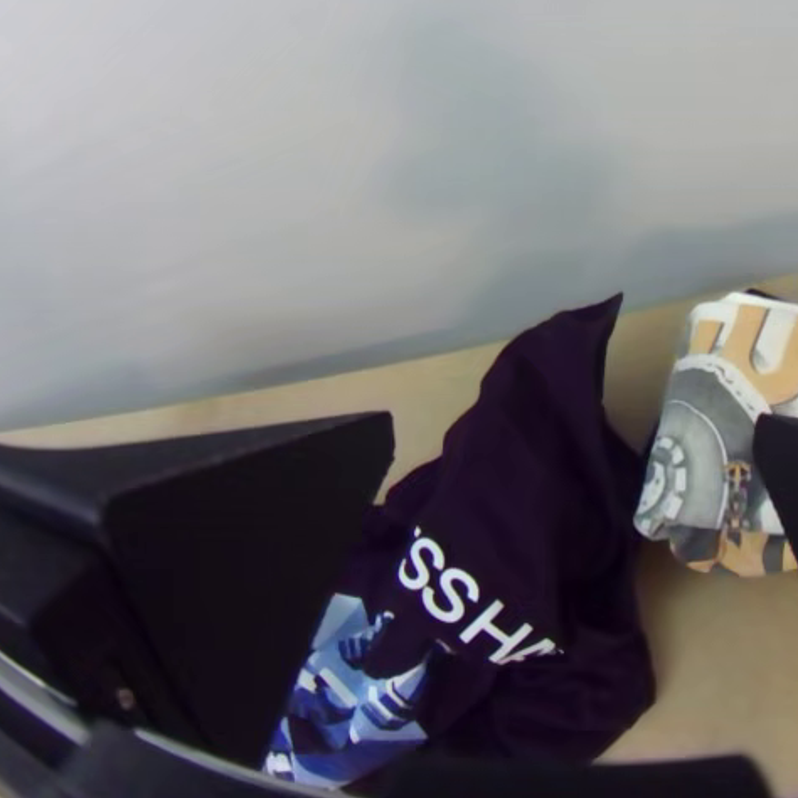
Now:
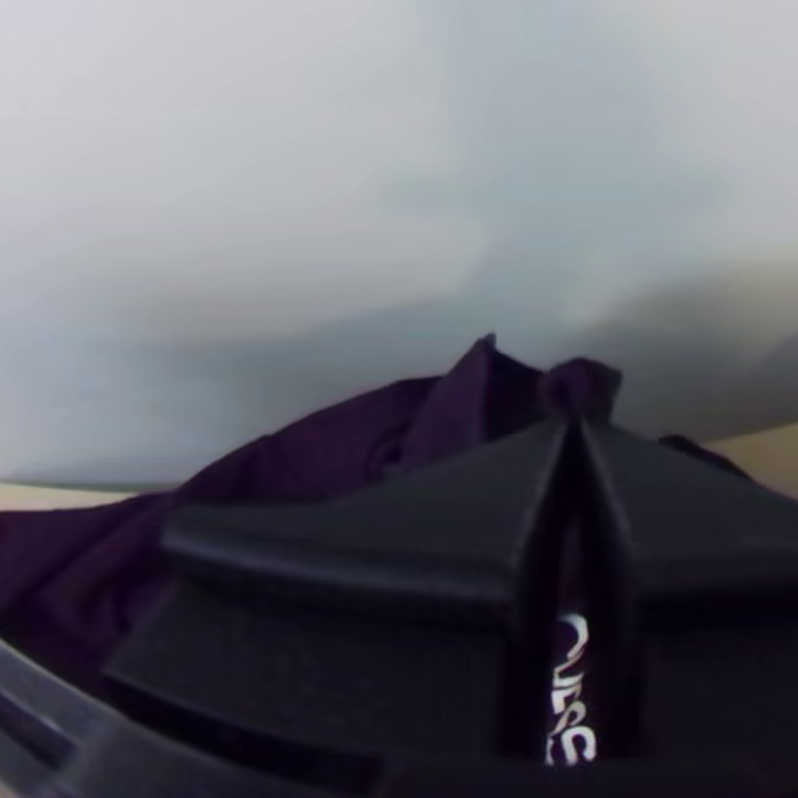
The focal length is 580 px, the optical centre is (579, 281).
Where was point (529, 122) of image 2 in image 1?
[400, 43]
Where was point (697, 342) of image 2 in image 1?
[556, 240]
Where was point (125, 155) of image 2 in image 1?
[108, 79]
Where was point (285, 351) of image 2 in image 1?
[218, 250]
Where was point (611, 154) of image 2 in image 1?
[462, 67]
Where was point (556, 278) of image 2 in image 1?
[428, 175]
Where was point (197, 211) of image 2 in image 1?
[159, 123]
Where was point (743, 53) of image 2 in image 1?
out of view
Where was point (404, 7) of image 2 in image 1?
out of view
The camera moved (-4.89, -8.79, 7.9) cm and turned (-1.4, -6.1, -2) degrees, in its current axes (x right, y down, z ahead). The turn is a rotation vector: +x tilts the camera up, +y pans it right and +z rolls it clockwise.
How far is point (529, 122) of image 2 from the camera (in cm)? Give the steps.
Same point in image 1: (400, 43)
Lens distortion: too large to triangulate
Estimated depth ≈ 25.6 cm
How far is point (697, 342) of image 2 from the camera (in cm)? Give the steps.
Same point in image 1: (556, 240)
Lens distortion: small
Without the rotation = (556, 240) rotated by (1.4, 6.1, 2) degrees = (620, 226)
Disparity in y = 226 - 342 = -116 px
Pixels from centre = 226 - 281 = -55 px
Depth = (focal length × move down - pixels from centre × move ahead) / disparity = (580 × (-8.79) - (-55) × 7.9) / (-116) = (-5098.2 - (-434.5)) / (-116) = -4663.7 / (-116) = 40.2 cm
